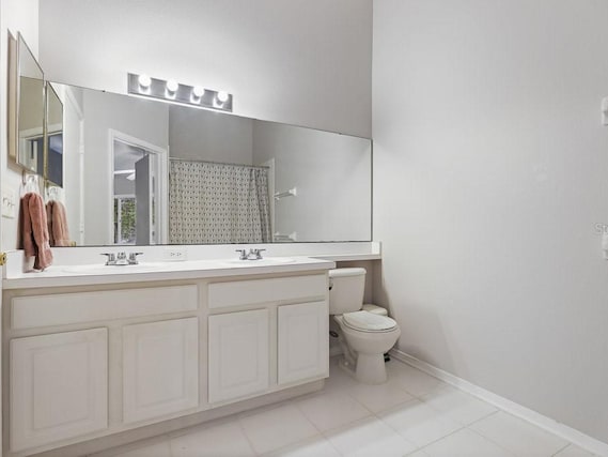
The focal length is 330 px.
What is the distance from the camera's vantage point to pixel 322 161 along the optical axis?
2690 millimetres

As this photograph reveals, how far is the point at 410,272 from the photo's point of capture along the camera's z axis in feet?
8.04

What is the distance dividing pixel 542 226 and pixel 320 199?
1.49 m

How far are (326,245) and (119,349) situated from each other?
1.56 meters

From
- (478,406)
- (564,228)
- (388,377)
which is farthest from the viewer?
(388,377)

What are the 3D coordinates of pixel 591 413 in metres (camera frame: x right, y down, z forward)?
(1.32, 0.85, 1.49)

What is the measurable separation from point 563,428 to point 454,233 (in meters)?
1.12

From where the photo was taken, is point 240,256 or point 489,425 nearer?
point 489,425

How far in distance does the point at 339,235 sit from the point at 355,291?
482mm

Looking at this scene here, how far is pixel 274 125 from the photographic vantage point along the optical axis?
2440 mm

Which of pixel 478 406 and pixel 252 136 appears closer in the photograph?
pixel 478 406

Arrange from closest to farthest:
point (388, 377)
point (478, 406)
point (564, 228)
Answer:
point (564, 228), point (478, 406), point (388, 377)

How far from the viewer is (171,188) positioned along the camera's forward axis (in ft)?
6.97

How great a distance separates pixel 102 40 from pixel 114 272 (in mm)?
1371

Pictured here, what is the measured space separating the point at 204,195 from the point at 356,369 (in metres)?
1.56

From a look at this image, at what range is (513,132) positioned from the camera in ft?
5.90

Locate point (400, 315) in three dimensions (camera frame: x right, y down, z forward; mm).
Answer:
(745, 668, 2554)

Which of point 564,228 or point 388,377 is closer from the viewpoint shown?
point 564,228

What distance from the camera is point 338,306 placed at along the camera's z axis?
2432 mm

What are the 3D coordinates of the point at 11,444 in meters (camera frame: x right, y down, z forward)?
(-1.12, 0.83, 1.33)

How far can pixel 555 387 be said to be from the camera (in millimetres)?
1623

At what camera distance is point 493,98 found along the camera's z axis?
190 cm

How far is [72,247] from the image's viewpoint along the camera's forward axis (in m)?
1.82
